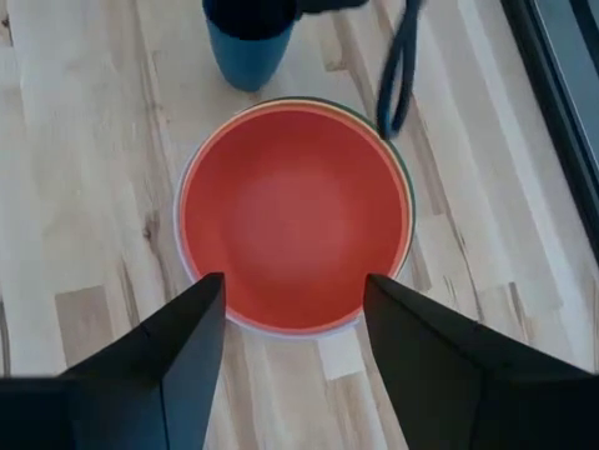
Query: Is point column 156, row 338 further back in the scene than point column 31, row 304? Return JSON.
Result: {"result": false}
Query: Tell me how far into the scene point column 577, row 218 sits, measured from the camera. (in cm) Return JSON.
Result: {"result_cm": 45.8}
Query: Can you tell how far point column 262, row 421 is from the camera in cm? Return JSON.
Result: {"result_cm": 36.6}
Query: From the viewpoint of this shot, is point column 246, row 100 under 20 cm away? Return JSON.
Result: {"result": false}
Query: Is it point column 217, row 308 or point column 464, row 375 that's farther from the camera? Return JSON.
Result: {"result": "point column 217, row 308"}
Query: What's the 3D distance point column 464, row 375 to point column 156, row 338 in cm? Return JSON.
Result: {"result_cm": 5.0}
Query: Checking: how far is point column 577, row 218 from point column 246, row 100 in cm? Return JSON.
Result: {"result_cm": 37.0}
